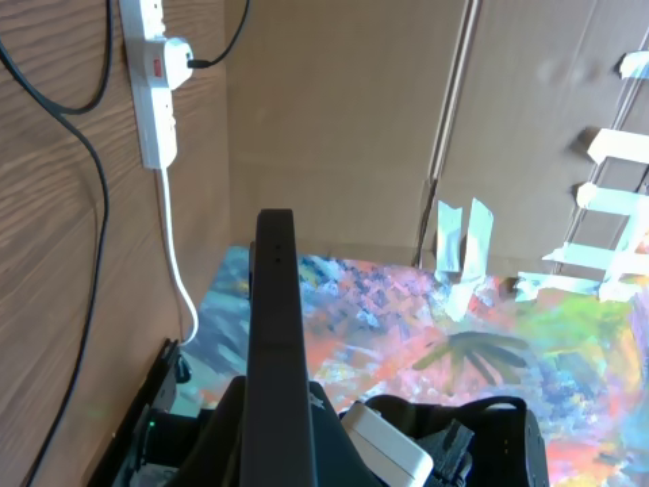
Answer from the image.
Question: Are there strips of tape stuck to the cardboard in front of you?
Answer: Yes, there are.

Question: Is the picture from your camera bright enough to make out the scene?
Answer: Yes, it's well lit, though the black parts in the foreground show little detail.

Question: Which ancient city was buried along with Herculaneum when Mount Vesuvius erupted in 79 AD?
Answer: Pompeii was buried by that eruption.

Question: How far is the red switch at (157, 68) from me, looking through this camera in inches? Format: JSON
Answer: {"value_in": 17.6}

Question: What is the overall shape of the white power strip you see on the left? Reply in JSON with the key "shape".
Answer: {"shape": "long and narrow"}

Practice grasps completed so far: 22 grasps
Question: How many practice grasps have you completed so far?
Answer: 22 grasps

